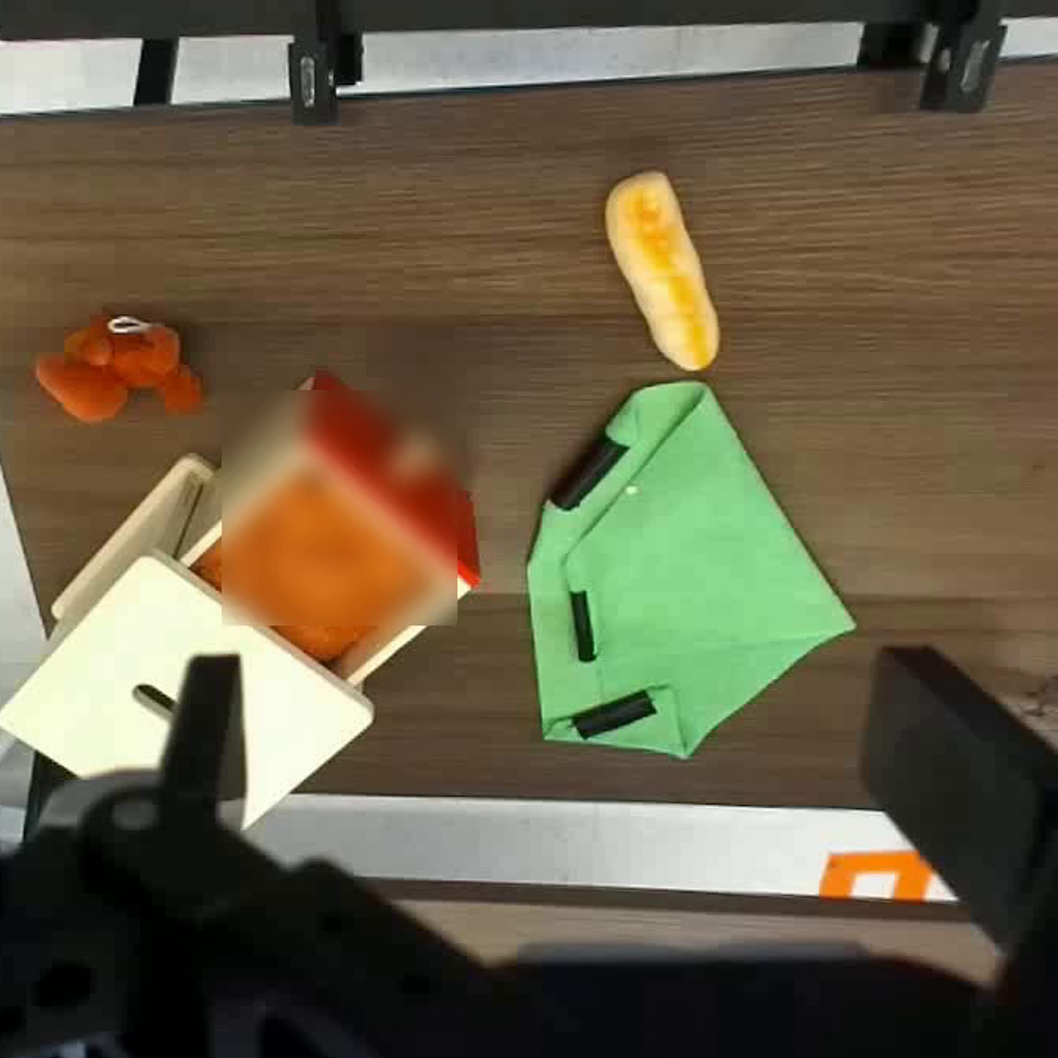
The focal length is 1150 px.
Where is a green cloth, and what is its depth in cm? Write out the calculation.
Position in the image: (676, 552)
Opposite edges: (536, 652), (775, 504)
Span in the image = √((775 - 536)² + (652 - 504)²) = 281 px
Physical span ≈ 16.5 cm
Distance from the camera = focal length · physical span / span in the image = 1150 · 16.5 / 281 = 67.5 cm
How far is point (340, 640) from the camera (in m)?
0.63
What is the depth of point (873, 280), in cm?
55.8
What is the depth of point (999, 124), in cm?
51.4
